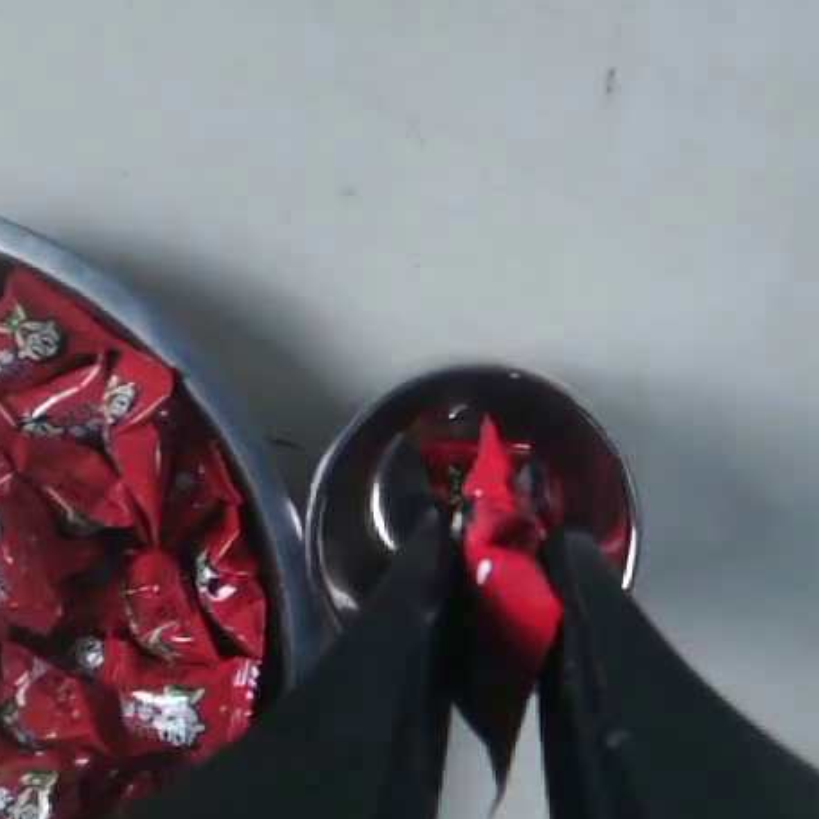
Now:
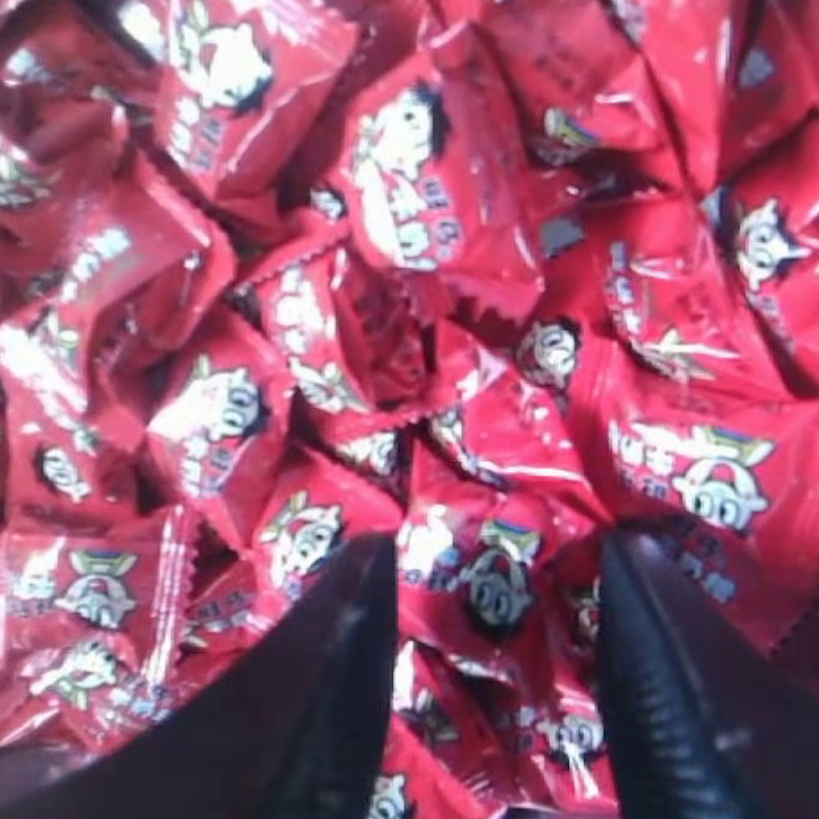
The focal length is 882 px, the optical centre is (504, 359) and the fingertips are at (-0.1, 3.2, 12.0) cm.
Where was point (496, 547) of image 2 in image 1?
[31, 786]
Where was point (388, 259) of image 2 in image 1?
out of view
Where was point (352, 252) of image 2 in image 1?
out of view
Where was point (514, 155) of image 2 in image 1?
[45, 537]
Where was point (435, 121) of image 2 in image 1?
out of view
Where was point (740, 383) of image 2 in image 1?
[196, 655]
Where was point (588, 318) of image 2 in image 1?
[110, 628]
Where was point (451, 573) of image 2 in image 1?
[1, 811]
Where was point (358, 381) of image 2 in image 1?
out of view
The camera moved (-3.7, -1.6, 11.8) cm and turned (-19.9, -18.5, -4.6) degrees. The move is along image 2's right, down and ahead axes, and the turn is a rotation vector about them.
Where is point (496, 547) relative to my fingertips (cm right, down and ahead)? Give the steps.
Match in image 1: (31, 786)
Lens distortion: small
Corrected for the turn = (31, 786) rotated by (19.9, 18.5, 4.6) degrees = (364, 404)
Shift in y = 404 - 547 = -143 px
Pixels from centre = 404 - 359 = 45 px
Depth = (focal length × move down - pixels from centre × move ahead) / shift = (882 × (-1.6) - 45 × 11.8) / (-143) = (-1411.2 - 531) / (-143) = -1942.2 / (-143) = 13.6 cm
Right of the camera = (x - centre x) × depth / focal length = (496 - 504) × 13.6 / 882 = -0.1 cm
Down from the camera = (y - centre y) × depth / focal length = (547 - 359) × 13.6 / 882 = 2.9 cm
Offset = (right, down, depth) - fingertips = (-0.1, 2.9, 13.6) - (-0.1, 3.2, 12.0) = (0.0, -0.3, 1.6) cm
Would the fingertips close on that exact spot? no
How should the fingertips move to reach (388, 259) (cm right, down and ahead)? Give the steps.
Match in image 1: out of view, so can't triangulate
Depth ≈ 11.9 cm
Right of the camera = (x - centre x) × depth / focal length = (388 - 504) × 11.9 / 882 = -1.6 cm
Down from the camera = (y - centre y) × depth / focal length = (259 - 359) × 11.9 / 882 = -1.3 cm
Offset = (right, down, depth) - fingertips = (-1.6, -1.3, 11.9) - (-0.1, 3.2, 12.0) = (-1.5, -4.5, -0.1) cm
Would the fingertips close on that exact spot? no
